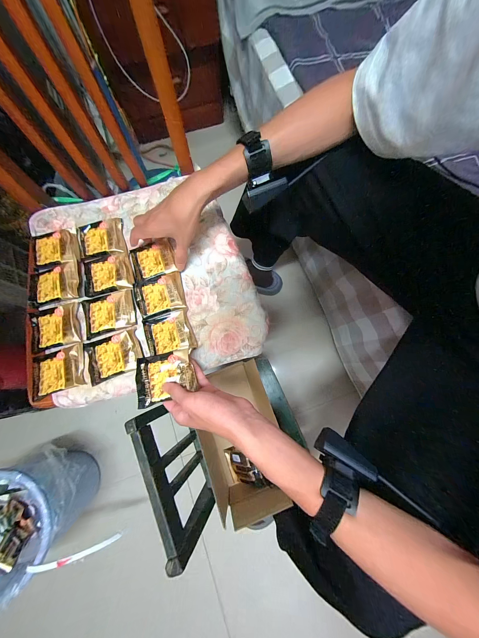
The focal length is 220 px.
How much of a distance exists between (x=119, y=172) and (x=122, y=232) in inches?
4.90

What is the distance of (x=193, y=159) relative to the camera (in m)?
1.100

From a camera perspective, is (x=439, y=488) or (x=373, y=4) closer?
(x=439, y=488)

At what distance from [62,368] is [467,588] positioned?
550mm

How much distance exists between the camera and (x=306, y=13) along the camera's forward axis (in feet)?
2.130

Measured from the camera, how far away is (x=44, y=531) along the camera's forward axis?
49.5 cm

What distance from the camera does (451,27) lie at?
186mm

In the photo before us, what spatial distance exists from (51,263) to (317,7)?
1.031 meters

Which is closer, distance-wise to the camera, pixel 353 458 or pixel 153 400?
pixel 353 458

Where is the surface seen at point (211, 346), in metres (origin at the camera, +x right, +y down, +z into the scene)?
(-0.051, 0.049, 0.392)

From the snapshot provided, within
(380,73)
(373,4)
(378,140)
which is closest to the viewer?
(380,73)

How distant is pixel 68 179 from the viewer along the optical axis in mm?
440

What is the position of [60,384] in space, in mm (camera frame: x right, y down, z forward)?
(-300, 110, 369)

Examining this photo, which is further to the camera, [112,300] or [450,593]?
[112,300]

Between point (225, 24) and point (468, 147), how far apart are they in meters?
0.979

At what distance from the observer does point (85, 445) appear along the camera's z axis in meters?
0.750

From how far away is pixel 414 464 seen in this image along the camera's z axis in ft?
1.087

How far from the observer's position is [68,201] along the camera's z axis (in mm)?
517

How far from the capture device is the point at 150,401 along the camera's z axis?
1.079 feet

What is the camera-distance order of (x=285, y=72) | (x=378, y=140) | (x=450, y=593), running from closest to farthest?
(x=450, y=593) < (x=378, y=140) < (x=285, y=72)

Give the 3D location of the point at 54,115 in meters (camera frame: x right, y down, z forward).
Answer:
(-0.296, -0.328, 0.353)

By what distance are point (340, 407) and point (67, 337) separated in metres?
0.839

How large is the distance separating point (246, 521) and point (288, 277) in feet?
2.504
